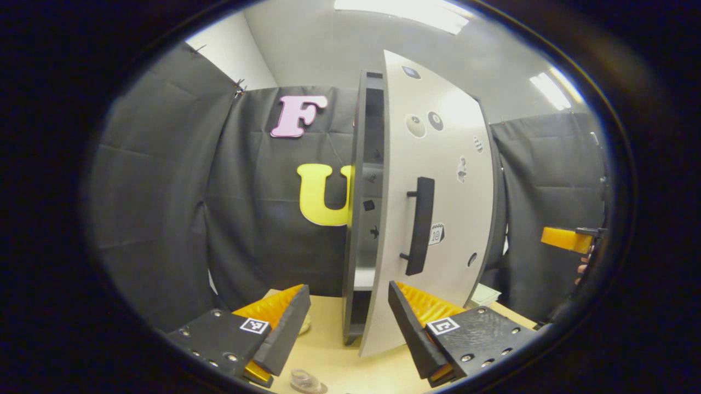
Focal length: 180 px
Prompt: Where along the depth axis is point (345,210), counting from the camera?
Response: about 94.0 centimetres

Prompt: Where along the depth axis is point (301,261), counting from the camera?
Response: about 91.8 centimetres

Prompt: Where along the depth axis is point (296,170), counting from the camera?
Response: about 94.7 centimetres

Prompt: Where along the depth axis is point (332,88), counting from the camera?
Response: about 98.8 centimetres

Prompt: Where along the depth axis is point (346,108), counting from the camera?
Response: about 102.2 centimetres

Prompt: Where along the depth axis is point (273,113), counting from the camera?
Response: about 94.5 centimetres

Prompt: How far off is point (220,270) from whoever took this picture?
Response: about 80.0 centimetres

